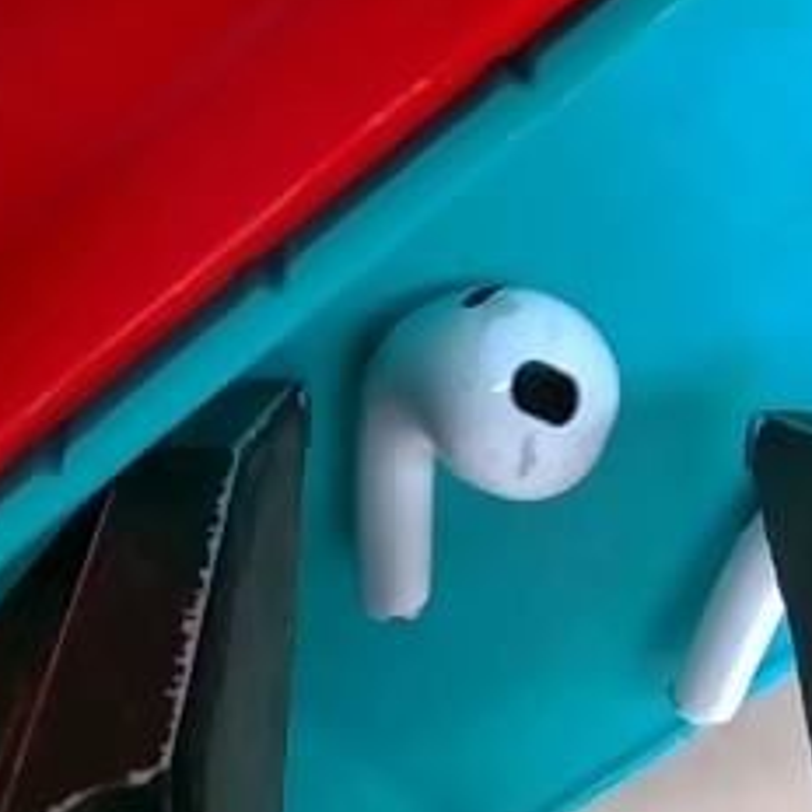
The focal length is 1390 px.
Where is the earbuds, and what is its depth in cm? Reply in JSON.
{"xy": [488, 400], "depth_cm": 9.2}
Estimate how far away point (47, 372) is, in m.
0.075
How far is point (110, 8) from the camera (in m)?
0.094
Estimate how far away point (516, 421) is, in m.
0.093
